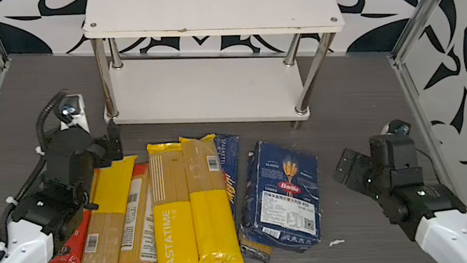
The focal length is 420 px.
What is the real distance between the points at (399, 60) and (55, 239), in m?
1.122
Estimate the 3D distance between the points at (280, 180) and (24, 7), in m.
0.806
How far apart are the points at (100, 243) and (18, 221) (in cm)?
31.8
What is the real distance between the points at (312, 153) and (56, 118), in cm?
56.7
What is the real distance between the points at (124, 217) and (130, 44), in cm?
54.3
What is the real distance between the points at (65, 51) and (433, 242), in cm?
104.7
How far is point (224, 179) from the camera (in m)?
0.941
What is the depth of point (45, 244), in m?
0.552
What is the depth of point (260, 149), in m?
0.921
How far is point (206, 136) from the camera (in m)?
1.008
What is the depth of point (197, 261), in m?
0.811
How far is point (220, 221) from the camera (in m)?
0.858
